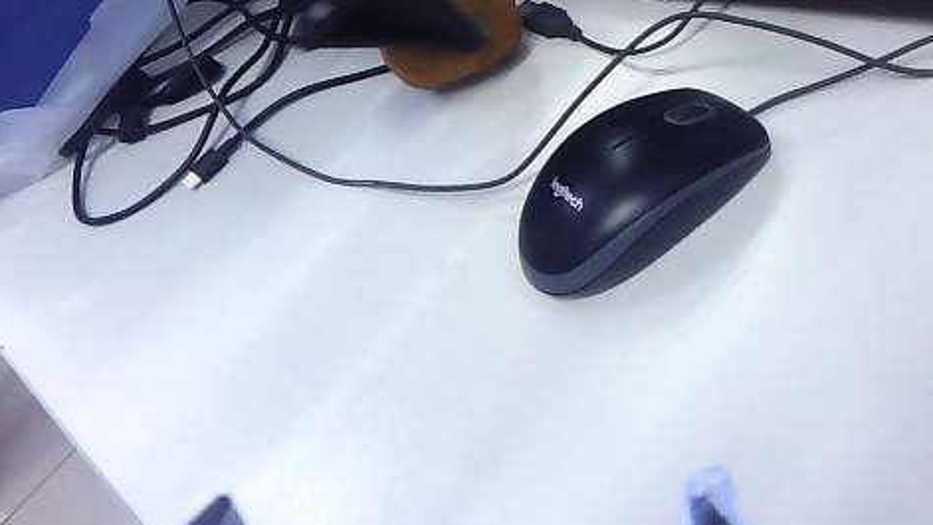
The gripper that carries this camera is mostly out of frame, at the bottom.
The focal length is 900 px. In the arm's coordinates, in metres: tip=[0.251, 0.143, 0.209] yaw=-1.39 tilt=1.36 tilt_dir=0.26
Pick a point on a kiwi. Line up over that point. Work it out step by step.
Kiwi: at (468, 6)
Going straight down, the gripper lands: below the image
Gap right in the image ≈ -0.088 m
Gap up in the image ≈ 0.320 m
Image right, in the arm's axes = (cos(yaw), sin(yaw)) = (cos(-1.39), sin(-1.39)) = (0.180, -0.984)
Image up, in the arm's axes = (-sin(yaw), cos(yaw)) = (0.984, 0.180)
Move = gap right × image right + gap up × image up = -0.088 × (0.180, -0.984) + 0.320 × (0.984, 0.180) = (0.299, 0.144) m
New position = tip + move = (0.251, 0.143) + (0.299, 0.144) = (0.550, 0.287) m
Length of the move = √(0.299² + 0.144²) = 0.332 m
Lined up to begin with (within 0.02 m)? 0.332 ≥ 0.02, so no
